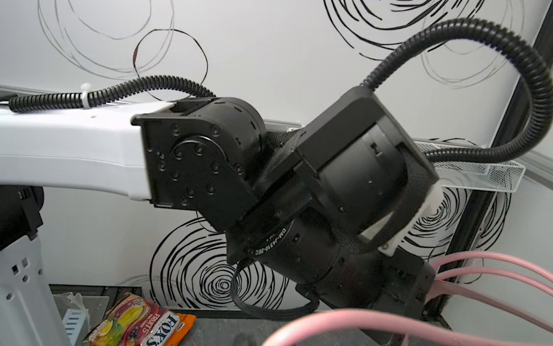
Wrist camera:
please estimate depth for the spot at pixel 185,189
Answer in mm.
~199 mm
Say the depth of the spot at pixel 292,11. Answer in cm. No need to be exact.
~55 cm
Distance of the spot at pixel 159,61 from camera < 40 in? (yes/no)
yes
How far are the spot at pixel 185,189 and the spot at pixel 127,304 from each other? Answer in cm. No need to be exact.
~55 cm
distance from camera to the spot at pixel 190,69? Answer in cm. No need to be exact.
~56 cm
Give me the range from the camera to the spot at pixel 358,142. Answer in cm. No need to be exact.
~19 cm
